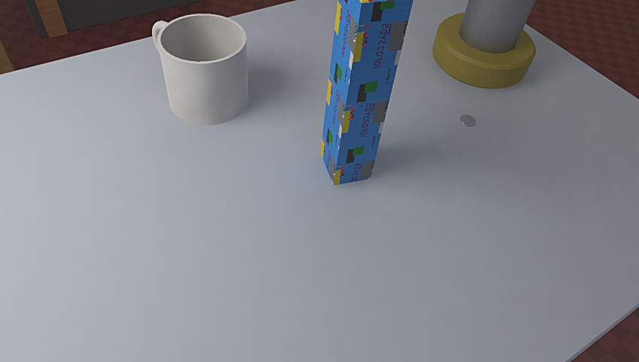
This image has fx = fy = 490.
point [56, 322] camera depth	0.365 metres
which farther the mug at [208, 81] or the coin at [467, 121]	the coin
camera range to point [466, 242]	0.442 metres
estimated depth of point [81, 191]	0.445 metres
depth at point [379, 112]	0.415 metres
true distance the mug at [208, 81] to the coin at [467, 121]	0.284 metres
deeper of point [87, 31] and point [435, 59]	point [87, 31]
